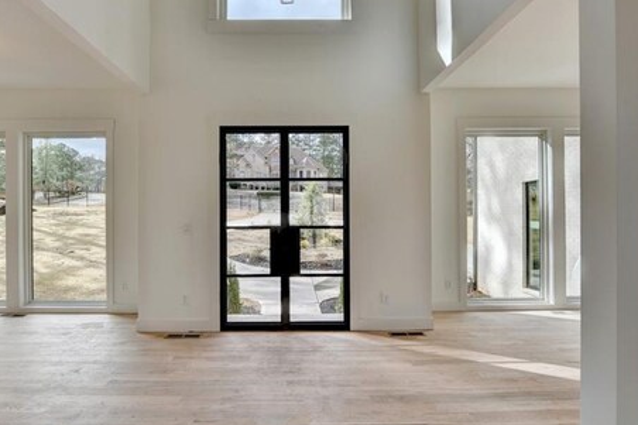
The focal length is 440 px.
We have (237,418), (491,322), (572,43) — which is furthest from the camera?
(491,322)

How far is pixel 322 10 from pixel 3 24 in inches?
123

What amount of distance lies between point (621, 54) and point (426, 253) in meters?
3.22

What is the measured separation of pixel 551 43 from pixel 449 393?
3.49 metres

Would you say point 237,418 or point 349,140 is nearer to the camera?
point 237,418

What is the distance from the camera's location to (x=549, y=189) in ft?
20.0

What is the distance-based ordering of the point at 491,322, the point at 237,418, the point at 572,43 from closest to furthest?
the point at 237,418, the point at 572,43, the point at 491,322

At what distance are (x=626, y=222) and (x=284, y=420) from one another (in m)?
2.17

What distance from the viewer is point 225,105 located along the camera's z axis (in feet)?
16.3

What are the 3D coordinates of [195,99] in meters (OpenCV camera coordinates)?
(-1.39, -1.26, 4.93)

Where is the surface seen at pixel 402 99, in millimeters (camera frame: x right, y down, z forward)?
(942, -1269, 5001)

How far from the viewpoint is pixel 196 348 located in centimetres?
427

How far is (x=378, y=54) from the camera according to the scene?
4.99 meters

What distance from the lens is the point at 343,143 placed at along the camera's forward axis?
507cm

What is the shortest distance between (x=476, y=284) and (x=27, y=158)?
6.36m

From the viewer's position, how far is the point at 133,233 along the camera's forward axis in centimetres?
574

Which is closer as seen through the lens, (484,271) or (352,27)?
(352,27)

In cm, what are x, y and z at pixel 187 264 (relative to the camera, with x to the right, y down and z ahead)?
(-148, 59, 490)

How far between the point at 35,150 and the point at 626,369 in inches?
266

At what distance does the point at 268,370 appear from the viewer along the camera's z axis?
3.64m

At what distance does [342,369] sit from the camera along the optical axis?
3.68 meters

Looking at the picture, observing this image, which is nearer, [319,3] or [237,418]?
[237,418]

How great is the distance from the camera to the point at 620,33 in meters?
1.97
